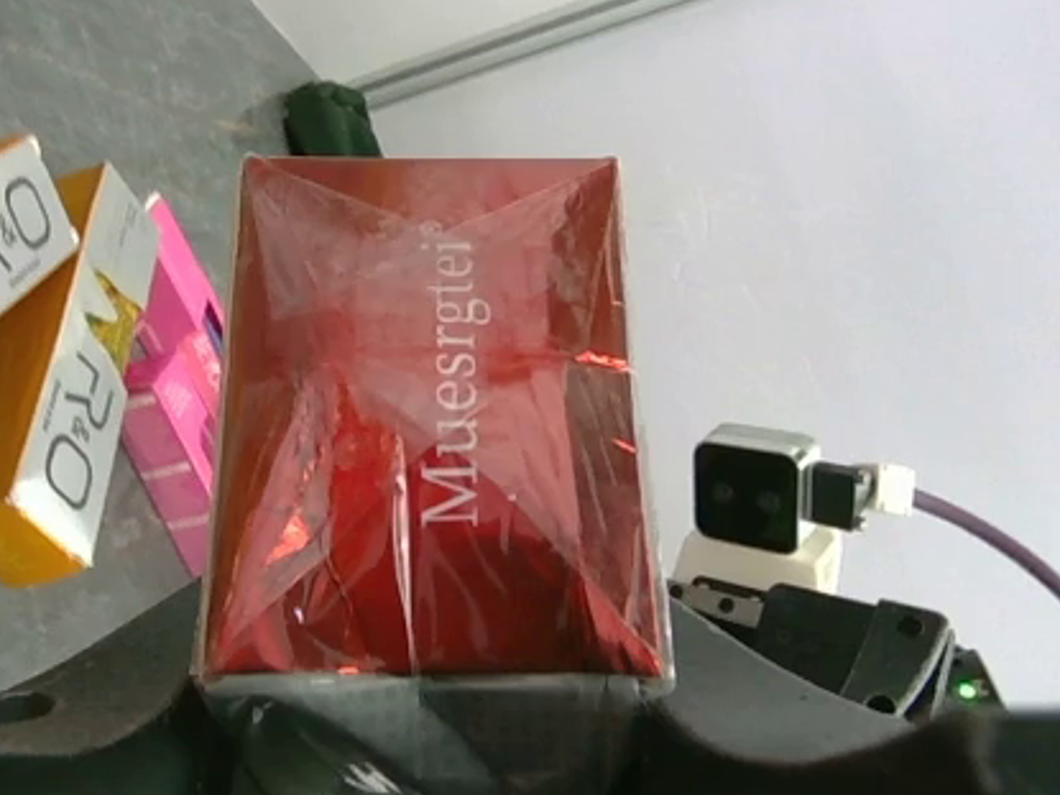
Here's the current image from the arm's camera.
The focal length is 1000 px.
Prompt: How much is the width of the glossy dark red box?
Response: 0.034 metres.

Prompt: How far is the glossy dark red box from me, looking through this camera?
Response: 0.081 metres.

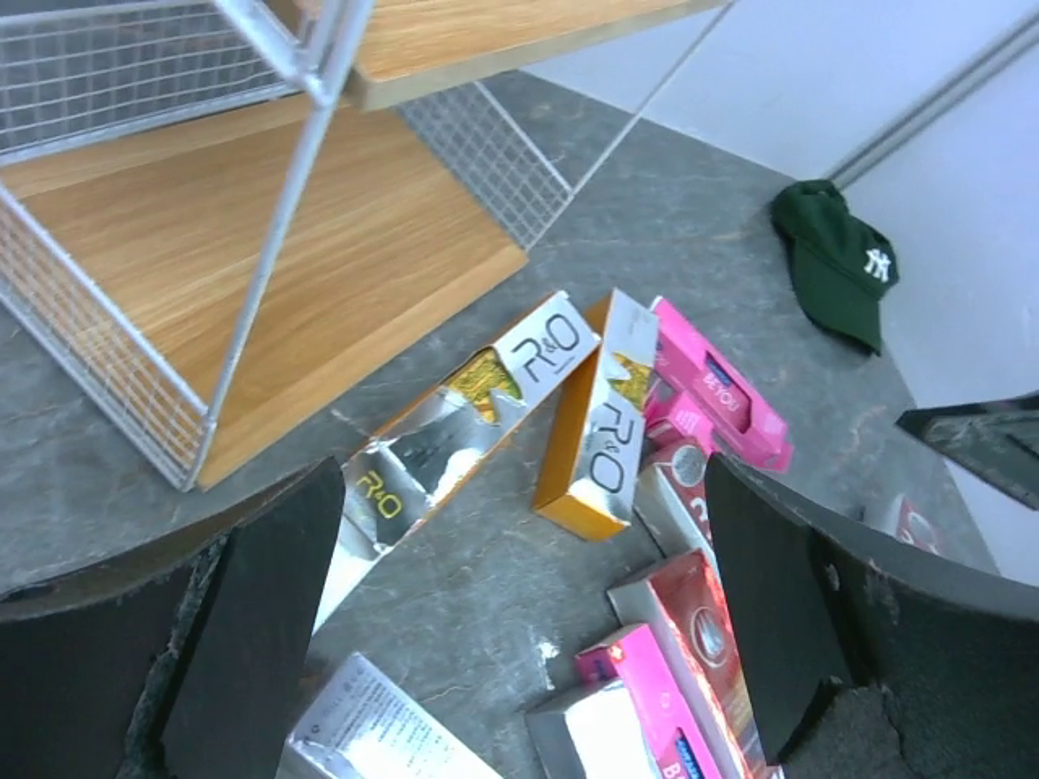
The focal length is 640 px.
Prompt: How much is the width of the box seen at (x=586, y=487)?
Response: 0.058 metres.

Prompt: How far is the box seen at (x=586, y=487) from me, looking through this camera?
Response: 0.383 metres.

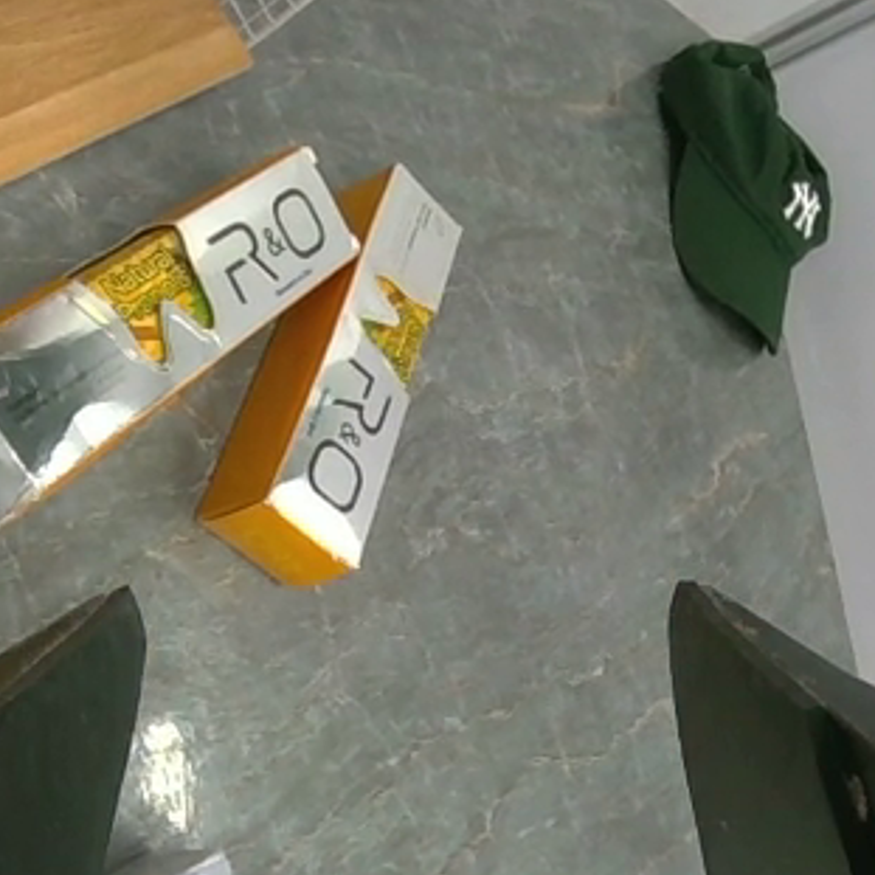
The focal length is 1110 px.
Prompt: How far is the box seen at (x=316, y=437) from me, looking through this camera?
Response: 0.404 metres.

